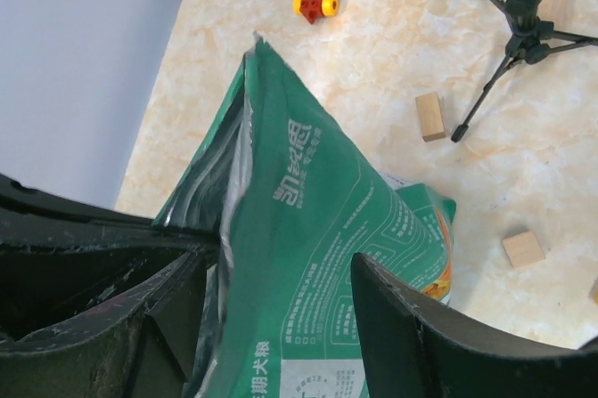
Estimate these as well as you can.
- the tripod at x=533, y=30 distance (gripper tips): 36 cm.
